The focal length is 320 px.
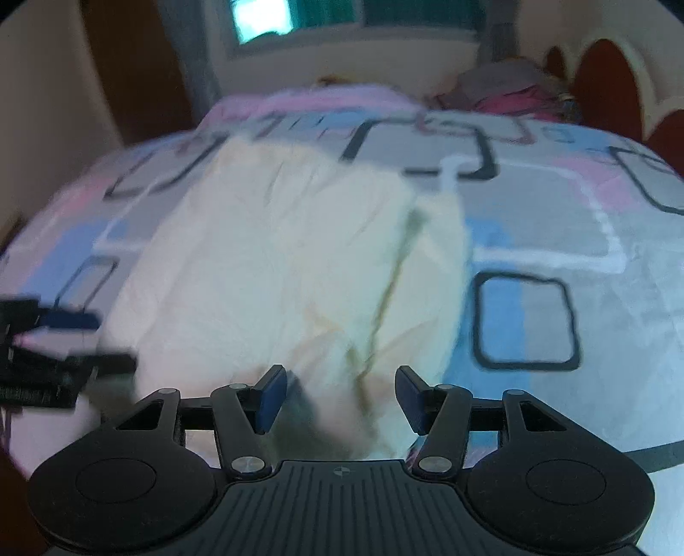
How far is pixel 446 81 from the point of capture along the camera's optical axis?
1.51 m

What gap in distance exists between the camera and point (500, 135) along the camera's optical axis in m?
0.46

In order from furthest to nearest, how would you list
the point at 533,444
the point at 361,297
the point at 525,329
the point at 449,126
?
the point at 449,126, the point at 525,329, the point at 361,297, the point at 533,444

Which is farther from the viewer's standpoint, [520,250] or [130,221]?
[130,221]

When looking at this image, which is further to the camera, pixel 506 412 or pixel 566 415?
pixel 566 415

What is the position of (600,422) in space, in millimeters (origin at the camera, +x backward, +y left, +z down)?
(-150, -175, 86)

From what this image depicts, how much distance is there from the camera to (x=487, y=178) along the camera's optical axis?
0.36m

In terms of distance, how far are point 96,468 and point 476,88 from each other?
5.601ft

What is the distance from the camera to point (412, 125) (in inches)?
20.34

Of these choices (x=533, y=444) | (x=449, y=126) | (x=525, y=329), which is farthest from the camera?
(x=449, y=126)

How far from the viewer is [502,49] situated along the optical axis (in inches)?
48.23

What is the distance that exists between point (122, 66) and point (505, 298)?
2718 mm

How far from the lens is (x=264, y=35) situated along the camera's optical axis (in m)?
1.44

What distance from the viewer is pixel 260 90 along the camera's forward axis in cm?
168.2

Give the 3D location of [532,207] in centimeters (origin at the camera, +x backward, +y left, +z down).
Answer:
(-30.9, -21.7, -10.3)

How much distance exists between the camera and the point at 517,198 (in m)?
0.32

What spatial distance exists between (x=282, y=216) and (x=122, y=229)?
404 mm

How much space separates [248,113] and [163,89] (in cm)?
157.1

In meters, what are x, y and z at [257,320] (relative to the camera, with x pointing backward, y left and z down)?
(-0.150, 0.041, 0.012)

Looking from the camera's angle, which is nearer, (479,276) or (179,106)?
(479,276)

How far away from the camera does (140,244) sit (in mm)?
373

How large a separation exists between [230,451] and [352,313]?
3.69 inches

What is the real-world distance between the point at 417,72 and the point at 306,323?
1961 mm
